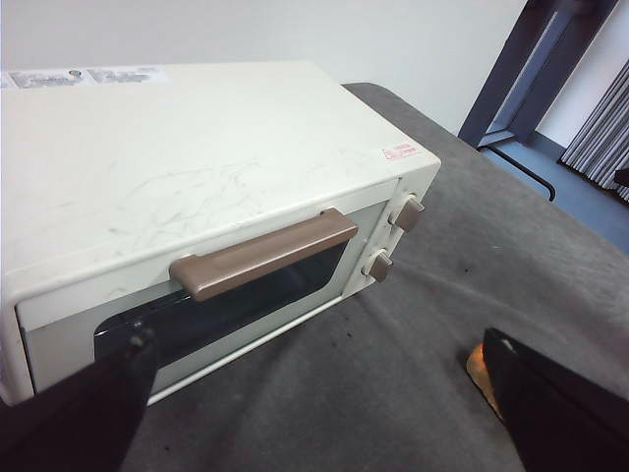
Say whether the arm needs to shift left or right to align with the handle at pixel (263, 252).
left

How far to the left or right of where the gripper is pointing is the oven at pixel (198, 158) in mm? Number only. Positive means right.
-86

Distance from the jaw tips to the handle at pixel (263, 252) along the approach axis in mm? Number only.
151

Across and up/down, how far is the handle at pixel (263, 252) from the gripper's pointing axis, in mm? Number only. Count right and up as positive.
(-37, -35)

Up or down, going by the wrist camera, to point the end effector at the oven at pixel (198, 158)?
up

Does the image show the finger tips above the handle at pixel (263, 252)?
no

